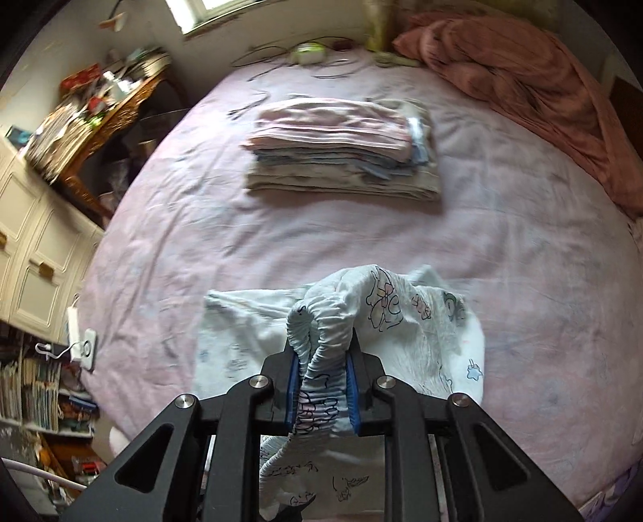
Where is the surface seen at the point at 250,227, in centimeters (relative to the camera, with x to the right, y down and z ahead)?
(-12.6, -7.6, 42.3)

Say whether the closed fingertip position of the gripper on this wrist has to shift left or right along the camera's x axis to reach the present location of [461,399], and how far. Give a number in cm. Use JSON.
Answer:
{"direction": "right", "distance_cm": 4.4}

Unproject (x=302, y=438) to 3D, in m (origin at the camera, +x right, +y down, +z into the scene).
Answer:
(-0.009, 0.075, 0.092)

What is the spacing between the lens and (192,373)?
32.6cm

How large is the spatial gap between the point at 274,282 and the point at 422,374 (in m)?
0.278

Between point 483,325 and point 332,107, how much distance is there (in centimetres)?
42.6

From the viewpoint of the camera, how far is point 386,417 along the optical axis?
6.3cm

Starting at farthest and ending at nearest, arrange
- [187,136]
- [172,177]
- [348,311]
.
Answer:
[187,136] → [172,177] → [348,311]

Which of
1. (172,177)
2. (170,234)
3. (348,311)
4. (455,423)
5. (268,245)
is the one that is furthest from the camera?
(172,177)

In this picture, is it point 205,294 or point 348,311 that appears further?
point 205,294

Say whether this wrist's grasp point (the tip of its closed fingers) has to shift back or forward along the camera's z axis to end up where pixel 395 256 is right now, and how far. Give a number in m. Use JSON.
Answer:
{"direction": "forward", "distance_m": 0.227}

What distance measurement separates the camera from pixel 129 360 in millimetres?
348

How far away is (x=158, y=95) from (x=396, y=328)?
61.90 inches

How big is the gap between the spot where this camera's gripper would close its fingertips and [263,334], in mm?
203

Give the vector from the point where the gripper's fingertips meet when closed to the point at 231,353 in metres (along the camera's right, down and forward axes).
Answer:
(-0.131, 0.083, 0.197)

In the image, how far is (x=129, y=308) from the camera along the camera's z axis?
0.399 m

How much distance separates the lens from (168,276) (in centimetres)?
41.4

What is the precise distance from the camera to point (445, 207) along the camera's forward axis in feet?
1.242

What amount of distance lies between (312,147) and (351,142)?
6.9cm

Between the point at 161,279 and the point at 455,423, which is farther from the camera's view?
the point at 161,279

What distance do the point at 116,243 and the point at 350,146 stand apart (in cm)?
63.6

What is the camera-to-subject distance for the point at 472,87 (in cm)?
45.8

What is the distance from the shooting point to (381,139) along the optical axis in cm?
34.4

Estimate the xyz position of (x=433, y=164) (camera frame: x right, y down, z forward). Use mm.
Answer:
(194, -184, 367)

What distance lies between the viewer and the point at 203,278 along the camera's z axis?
1.303 ft
